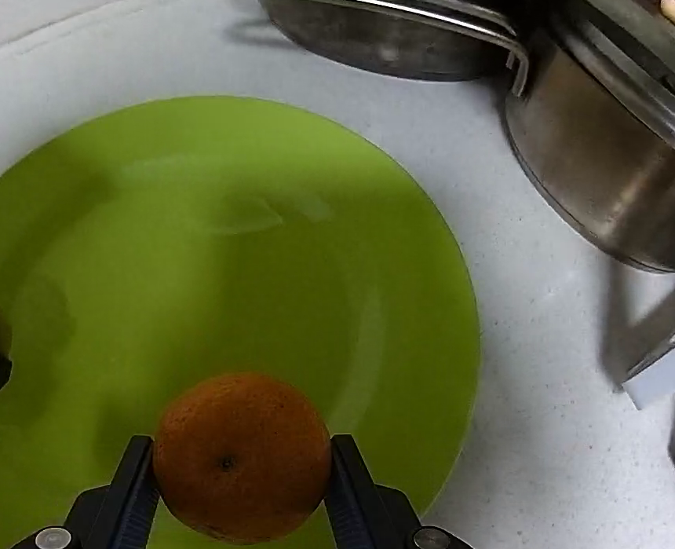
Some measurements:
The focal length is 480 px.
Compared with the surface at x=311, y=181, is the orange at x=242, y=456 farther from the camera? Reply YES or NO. NO.
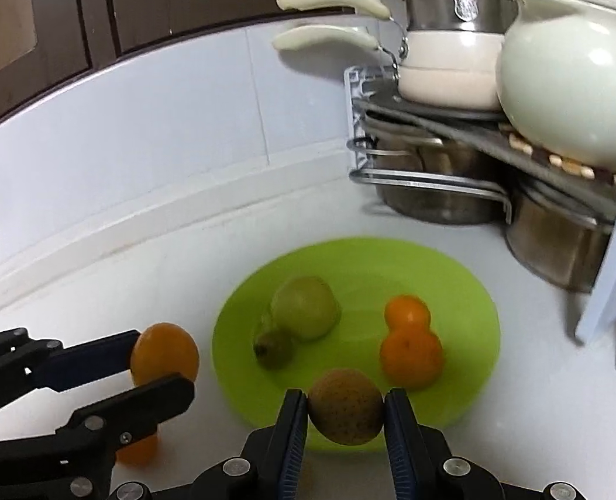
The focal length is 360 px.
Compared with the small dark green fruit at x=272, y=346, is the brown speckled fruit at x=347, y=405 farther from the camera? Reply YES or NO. NO.
